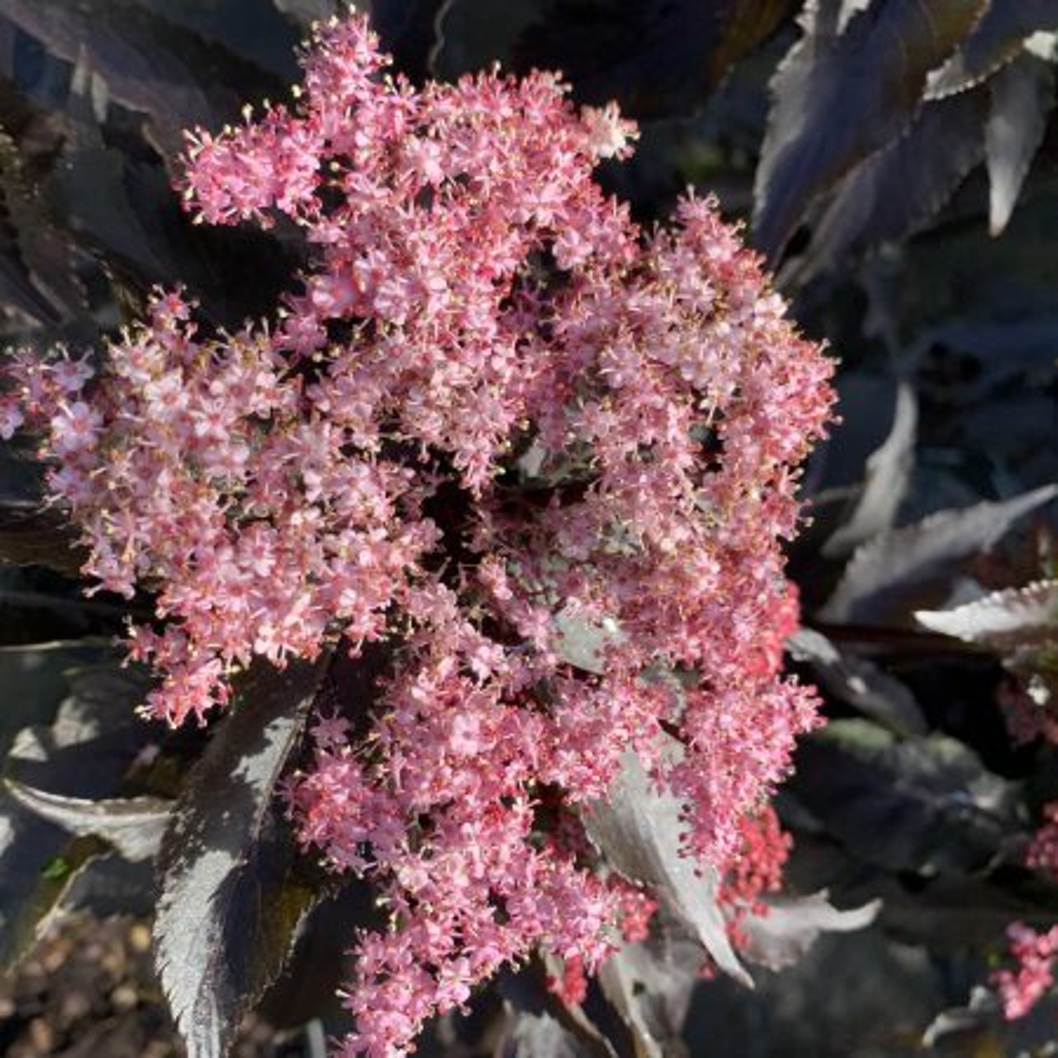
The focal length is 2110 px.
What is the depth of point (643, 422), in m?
0.355
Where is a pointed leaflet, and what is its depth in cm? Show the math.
Position in the image: (661, 856)
Edge pixels: (612, 786), (751, 986)
Apparent span = sqrt((751 - 612)^2 + (986 - 786)^2) = 244 px
Physical span: about 4.8 cm
Distance from the camera = focal length * physical span / apparent span = 2110 * 4.8 / 244 = 41.5 cm
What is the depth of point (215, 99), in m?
0.413
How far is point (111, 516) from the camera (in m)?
0.340
